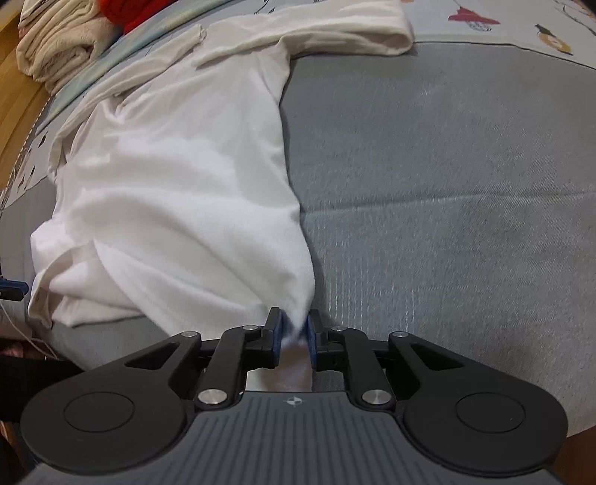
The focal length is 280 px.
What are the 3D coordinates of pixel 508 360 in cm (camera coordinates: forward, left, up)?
(12.6, -13.2, -6.8)

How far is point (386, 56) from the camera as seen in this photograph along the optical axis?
0.732ft

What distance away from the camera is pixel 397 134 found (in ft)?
0.639

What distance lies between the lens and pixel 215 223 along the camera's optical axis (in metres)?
0.180

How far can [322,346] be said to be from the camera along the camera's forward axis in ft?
0.310

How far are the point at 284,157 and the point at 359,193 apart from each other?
0.071 m

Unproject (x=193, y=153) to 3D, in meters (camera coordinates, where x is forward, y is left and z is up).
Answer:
(0.244, 0.099, 0.095)

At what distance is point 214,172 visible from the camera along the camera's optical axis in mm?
228

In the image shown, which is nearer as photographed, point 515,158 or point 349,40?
point 515,158

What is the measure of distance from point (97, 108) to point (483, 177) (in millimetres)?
564

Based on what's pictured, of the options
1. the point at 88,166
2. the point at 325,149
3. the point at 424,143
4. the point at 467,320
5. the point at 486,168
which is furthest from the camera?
the point at 88,166

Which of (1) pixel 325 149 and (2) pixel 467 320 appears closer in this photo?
(2) pixel 467 320

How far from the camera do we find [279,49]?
0.253 meters

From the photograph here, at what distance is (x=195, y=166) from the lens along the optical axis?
0.236 meters

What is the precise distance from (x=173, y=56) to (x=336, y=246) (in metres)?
0.435

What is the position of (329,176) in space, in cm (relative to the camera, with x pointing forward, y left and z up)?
(20.3, -2.5, 5.7)

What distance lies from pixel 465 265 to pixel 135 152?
340 mm

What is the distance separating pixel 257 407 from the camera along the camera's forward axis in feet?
0.177

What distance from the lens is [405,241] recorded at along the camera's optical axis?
6.74 inches

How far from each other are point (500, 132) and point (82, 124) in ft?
2.046

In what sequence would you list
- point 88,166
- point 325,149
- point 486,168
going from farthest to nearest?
point 88,166 → point 325,149 → point 486,168

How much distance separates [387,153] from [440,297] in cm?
11.2

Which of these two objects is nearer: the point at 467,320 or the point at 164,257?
the point at 467,320
